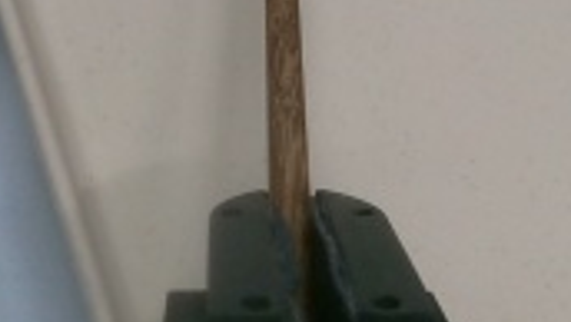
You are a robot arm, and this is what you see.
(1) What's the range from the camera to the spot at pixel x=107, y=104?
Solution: I'd estimate 13.5 cm.
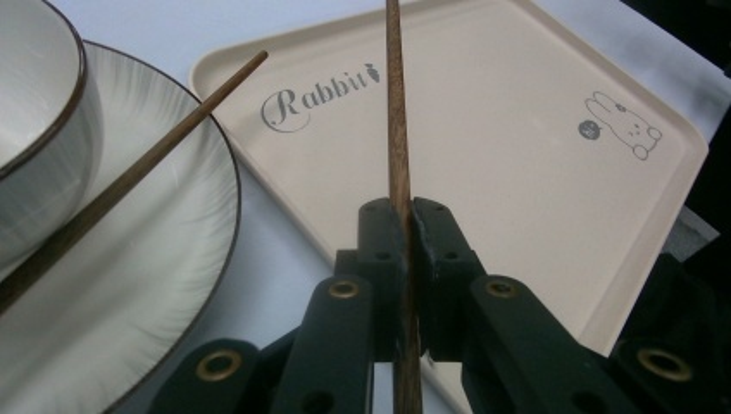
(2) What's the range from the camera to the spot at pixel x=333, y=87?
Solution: I'd estimate 25.0 cm.
